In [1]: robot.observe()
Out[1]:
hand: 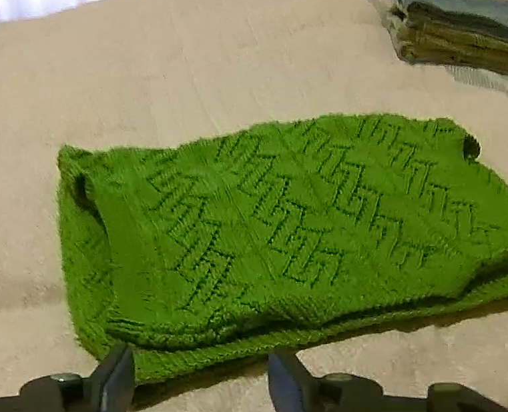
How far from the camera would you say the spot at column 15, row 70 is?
817 mm.
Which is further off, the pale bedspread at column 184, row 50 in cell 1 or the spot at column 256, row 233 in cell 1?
I'd go with the pale bedspread at column 184, row 50 in cell 1.
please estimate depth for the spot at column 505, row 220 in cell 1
Roughly 354 mm.
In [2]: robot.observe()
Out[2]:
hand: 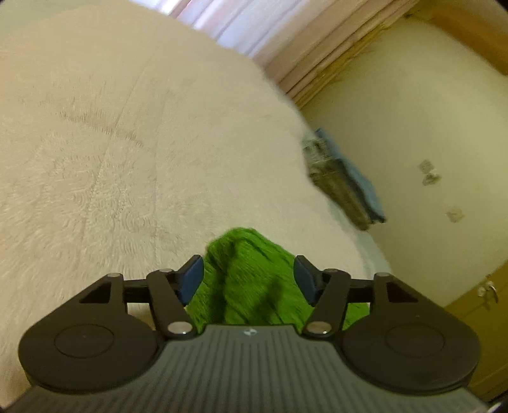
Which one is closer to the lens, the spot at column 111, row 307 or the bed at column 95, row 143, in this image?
The spot at column 111, row 307 is in front.
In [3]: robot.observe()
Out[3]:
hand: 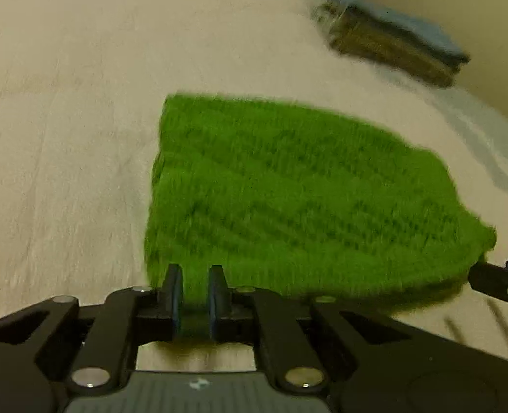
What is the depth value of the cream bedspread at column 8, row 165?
Roughly 247 mm from the viewpoint.
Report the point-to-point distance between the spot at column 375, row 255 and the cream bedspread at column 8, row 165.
It comes to 282 mm.
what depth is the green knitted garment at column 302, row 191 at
I'd say 241 mm.
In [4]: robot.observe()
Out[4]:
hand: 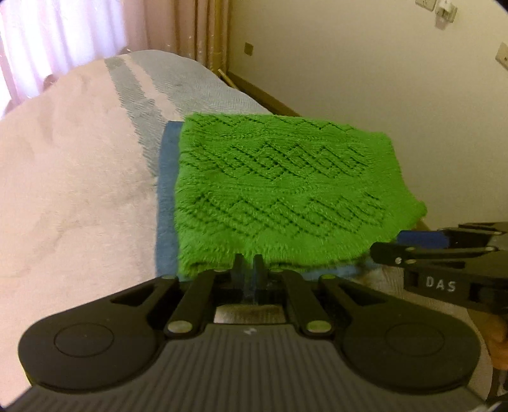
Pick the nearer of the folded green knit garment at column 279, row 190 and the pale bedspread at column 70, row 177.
Going with the folded green knit garment.
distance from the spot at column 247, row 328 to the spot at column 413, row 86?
My estimate is 1071 mm.
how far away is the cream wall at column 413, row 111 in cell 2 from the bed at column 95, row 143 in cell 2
It's about 1884 mm.
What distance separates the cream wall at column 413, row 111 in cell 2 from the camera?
The cream wall at column 413, row 111 in cell 2 sits about 1346 mm away.
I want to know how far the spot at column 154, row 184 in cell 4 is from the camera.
Depth: 323 mm.
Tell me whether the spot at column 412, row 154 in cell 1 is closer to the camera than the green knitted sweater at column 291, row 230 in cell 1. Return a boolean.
false
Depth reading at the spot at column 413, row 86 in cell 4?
It's 711 mm away.
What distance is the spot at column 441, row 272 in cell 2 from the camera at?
Looks like 1099 mm.
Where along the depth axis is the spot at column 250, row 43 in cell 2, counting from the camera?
About 1407 mm from the camera.
